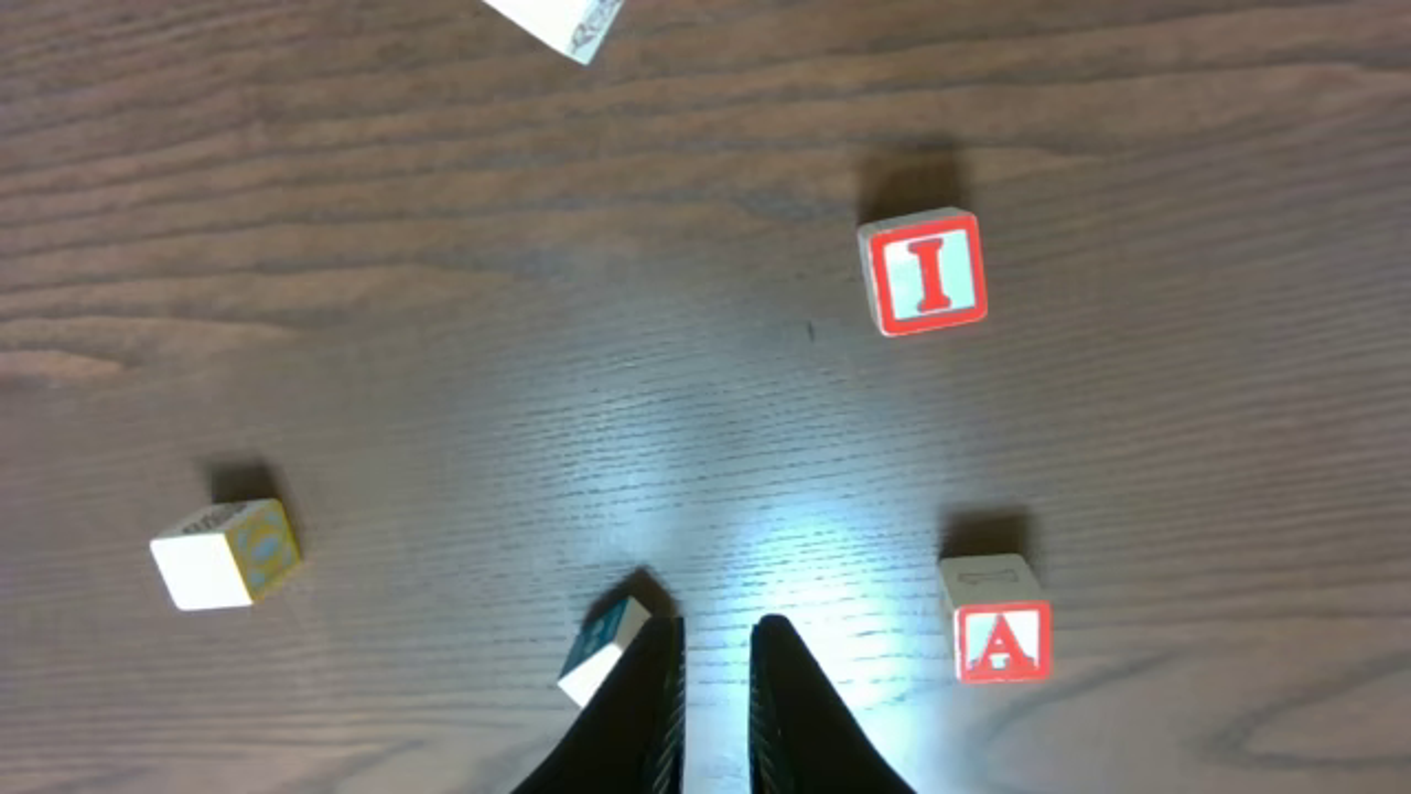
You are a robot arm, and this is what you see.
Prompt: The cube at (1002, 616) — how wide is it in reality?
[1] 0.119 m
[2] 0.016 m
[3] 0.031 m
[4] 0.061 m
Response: 3

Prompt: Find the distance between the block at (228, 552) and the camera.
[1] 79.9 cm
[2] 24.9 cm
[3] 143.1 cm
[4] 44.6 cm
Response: 2

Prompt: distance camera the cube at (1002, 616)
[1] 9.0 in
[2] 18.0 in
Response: 1

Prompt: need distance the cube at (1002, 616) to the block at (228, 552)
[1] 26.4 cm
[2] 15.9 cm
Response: 1

